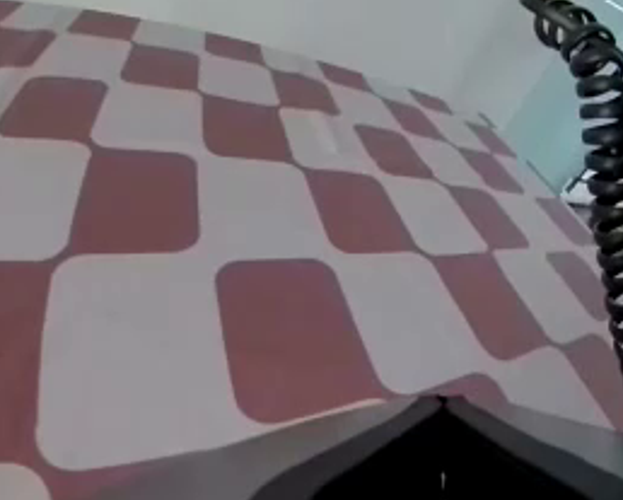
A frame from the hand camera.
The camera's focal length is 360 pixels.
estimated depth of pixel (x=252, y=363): 16 cm
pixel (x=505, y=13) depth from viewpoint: 94 cm
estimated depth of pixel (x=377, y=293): 21 cm
